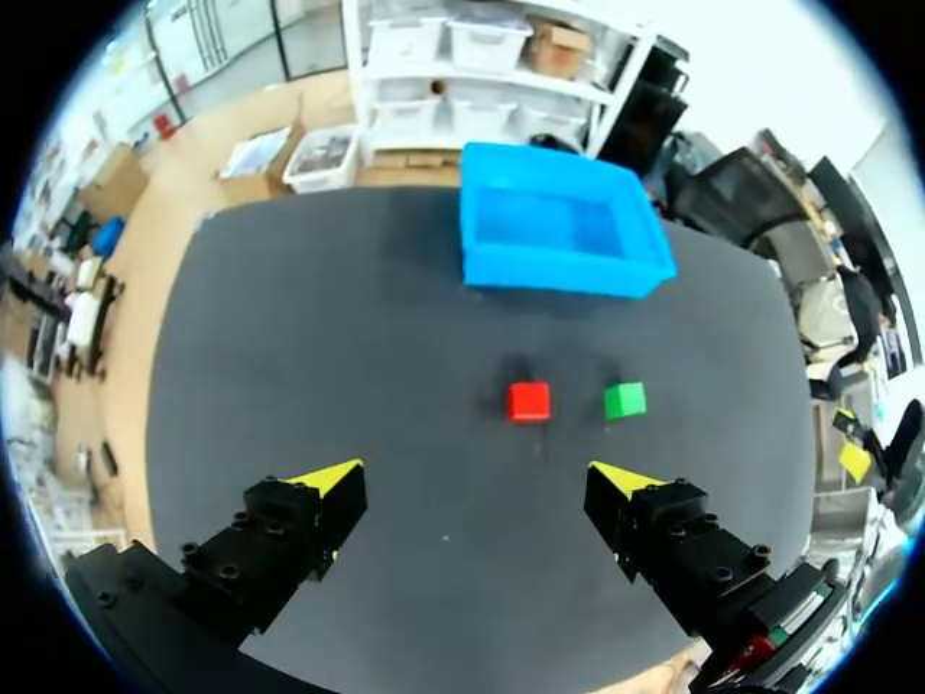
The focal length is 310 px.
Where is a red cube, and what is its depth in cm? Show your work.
Position in the image: (528, 401)
Opposite edges: (508, 401), (551, 401)
Span in the image = 551 - 508 = 43 px
Physical span ~ 3.8 cm
Distance = focal length * physical span / span in the image = 310 * 3.8 / 43 = 27.4 cm
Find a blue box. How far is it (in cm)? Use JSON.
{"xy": [562, 239], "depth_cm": 34.5}
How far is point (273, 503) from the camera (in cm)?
6.7
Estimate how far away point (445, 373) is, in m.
0.279
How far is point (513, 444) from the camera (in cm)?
26.8
